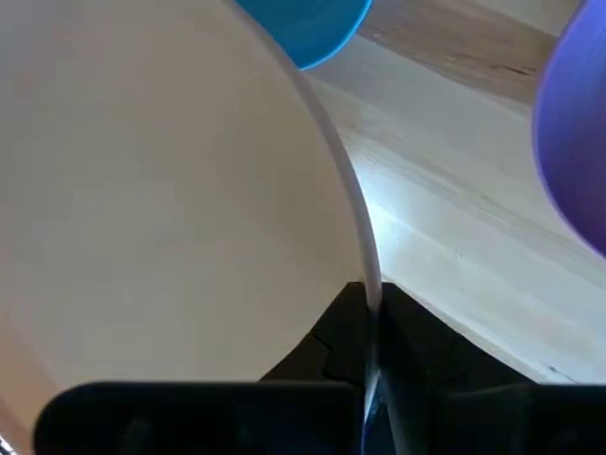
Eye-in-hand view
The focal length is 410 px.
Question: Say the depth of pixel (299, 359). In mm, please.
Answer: 65 mm.

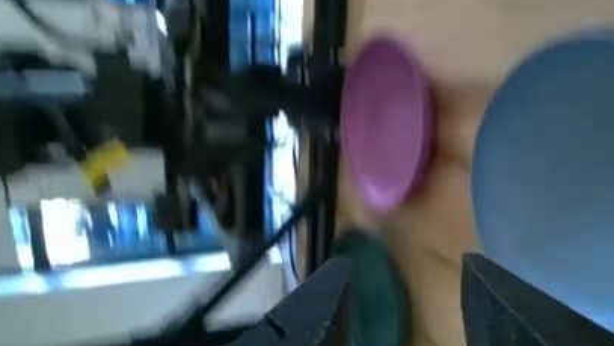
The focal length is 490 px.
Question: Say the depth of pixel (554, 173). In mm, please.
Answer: 339 mm.

